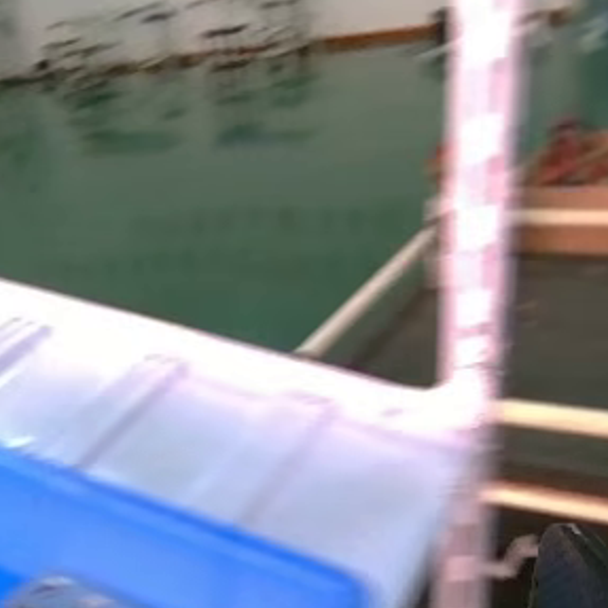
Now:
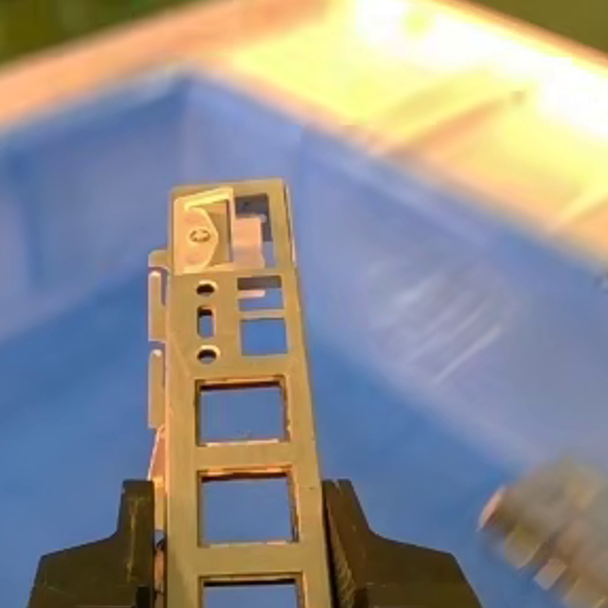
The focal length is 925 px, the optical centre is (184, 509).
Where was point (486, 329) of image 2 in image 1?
out of view
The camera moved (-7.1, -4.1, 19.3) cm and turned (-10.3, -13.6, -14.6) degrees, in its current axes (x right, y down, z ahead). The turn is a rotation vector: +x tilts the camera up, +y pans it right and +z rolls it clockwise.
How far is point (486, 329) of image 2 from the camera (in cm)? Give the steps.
Match in image 1: out of view, so can't triangulate
Depth by eye: about 30.1 cm
